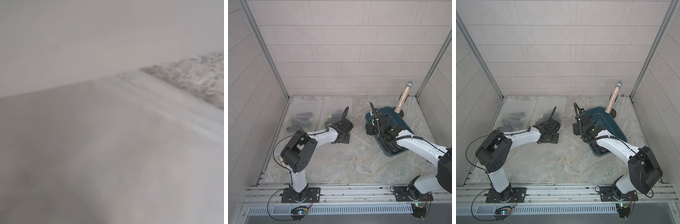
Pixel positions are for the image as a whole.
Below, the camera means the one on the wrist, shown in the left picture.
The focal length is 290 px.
1. I need to know which of the spot at pixel (18, 131) and the flat frosted zip-top bag seen at (222, 199) is farther from the camera.
the flat frosted zip-top bag seen at (222, 199)
2. Find the real distance, not the image one, between the flat frosted zip-top bag seen at (222, 199) and the spot at pixel (40, 209). (Unit: cm) Roughly is fine.
7cm
3. How far away from the viewer does the spot at pixel (191, 192) sit (cm)? Roughly is fine.
11cm
4. What is the true 3D distance from the spot at pixel (18, 131) to the spot at pixel (213, 217) (cm)? Roughly is fine.
8cm
5. Let me check the distance from the spot at pixel (7, 137) to the spot at pixel (191, 192). (Unit: cm) Roughly is fine.
7cm
6. At what distance from the camera does the spot at pixel (7, 137) appear (cm)? Roughly is fine.
9cm
